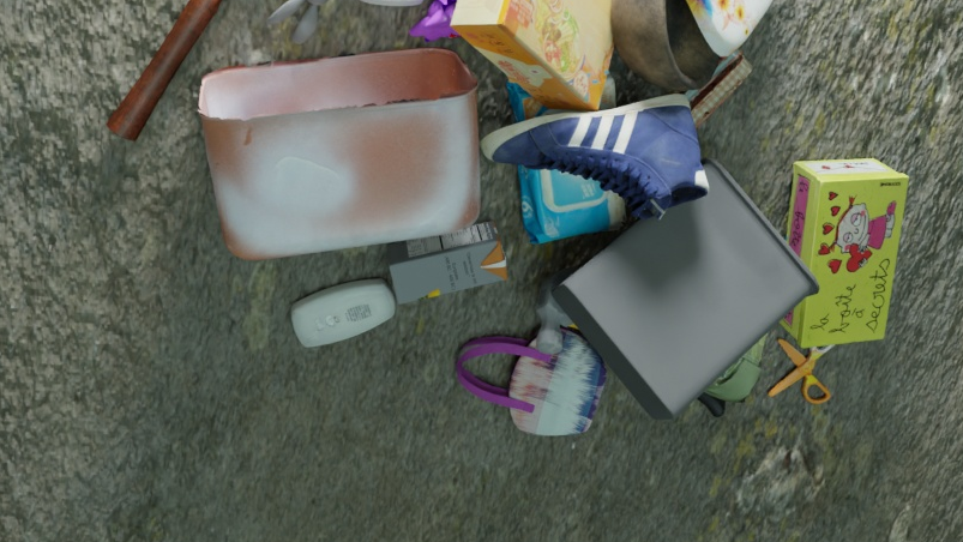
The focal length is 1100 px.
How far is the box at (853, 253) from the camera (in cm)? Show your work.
Opposite edges: (852, 159), (829, 346)
Actual size ≈ 23.1 cm
Apparent size = √((852 - 829)² + (346 - 159)²) = 188 px
Distance from the camera = focal length × actual size / apparent size = 1100 × 23.1 / 188 = 135.2 cm
